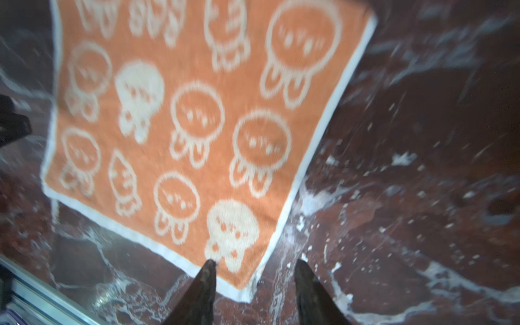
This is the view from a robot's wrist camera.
Q1. Tell me how to nudge the arm so it's aiming right at the orange towel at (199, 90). Tell me briefly.
A1. 4 cm to the left and 7 cm up, roughly.

Q2. How far in front of the tool tip does the orange towel sit along the approach axis, ignoring sideways offset? Tell me briefly.
A2. The orange towel: 10 cm.

